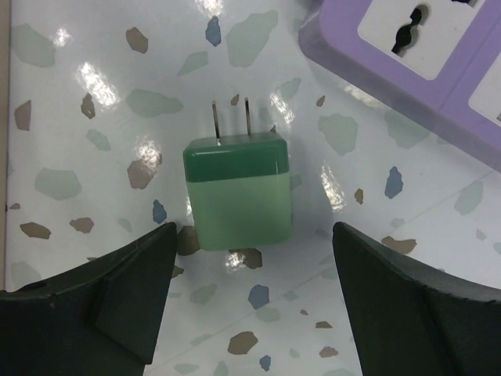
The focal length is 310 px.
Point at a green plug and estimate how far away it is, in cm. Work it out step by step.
Location: (239, 188)
Edge pixels: (185, 178), (288, 169)
Apparent size = √((288 − 185)² + (178 − 169)²) = 103 px
True size ≈ 4.0 cm
Distance from the camera = focal length × true size / apparent size = 310 × 4.0 / 103 = 12.0 cm
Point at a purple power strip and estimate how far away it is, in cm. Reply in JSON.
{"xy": [423, 55], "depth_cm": 10.5}
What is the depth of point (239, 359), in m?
0.179
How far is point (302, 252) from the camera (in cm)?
16.0
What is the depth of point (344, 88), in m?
0.136
